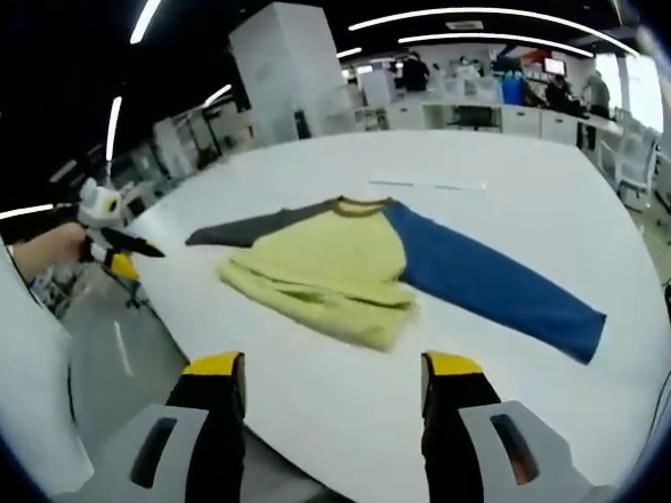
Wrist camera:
### How far from the camera would you say the blue sleeve at pixel (496, 286) is?
A: 6.7 inches
B: 10.4 inches
B

### How far from the camera would you say the grey sleeve at pixel (239, 228) is?
A: 102.2 inches
B: 62.5 inches
C: 38.2 inches
D: 23.4 inches
D

### How far from the camera would you say the thin pale strip at pixel (428, 185) is?
A: 20.8 inches
B: 42.7 inches
C: 10.1 inches
D: 4.9 inches
A

### How far from the camera would you say point (506, 128) is?
A: 132.0 inches
B: 62.0 inches
C: 280.7 inches
D: 29.2 inches
B

### How far from the camera would you say point (331, 102) is?
A: 162.1 inches
B: 98.8 inches
B

### How far from the camera would you say point (389, 203) is?
A: 38.4 inches
B: 9.5 inches
C: 19.1 inches
D: 4.7 inches
C

